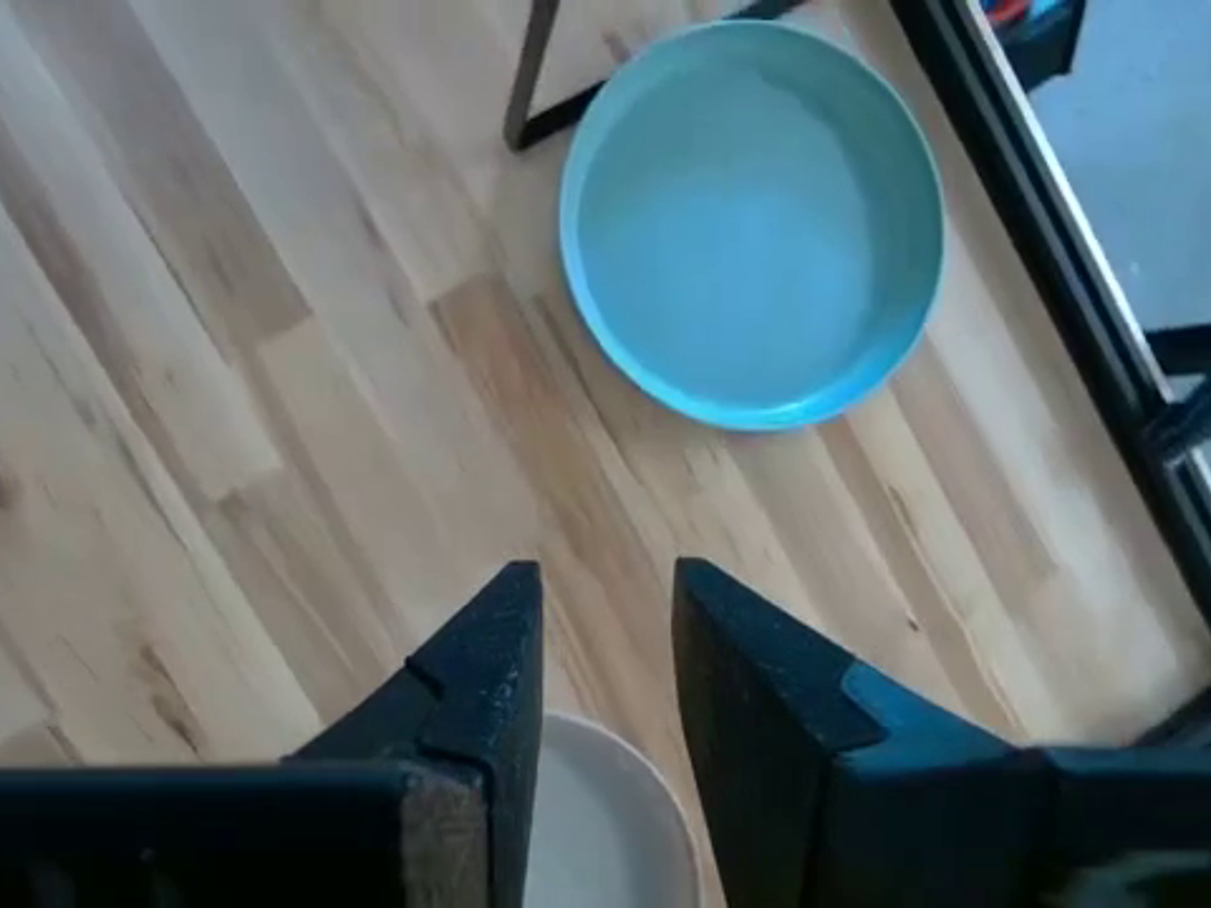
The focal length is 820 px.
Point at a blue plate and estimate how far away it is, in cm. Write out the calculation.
Position in the image: (753, 213)
Endpoints: (561, 225), (942, 225)
Size in the image = 942 - 561 = 381 px
Actual size ~ 18.3 cm
Depth = focal length * actual size / size in the image = 820 * 18.3 / 381 = 39.4 cm
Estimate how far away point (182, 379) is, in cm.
35.2
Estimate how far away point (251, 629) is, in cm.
35.7
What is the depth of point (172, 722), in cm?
35.2
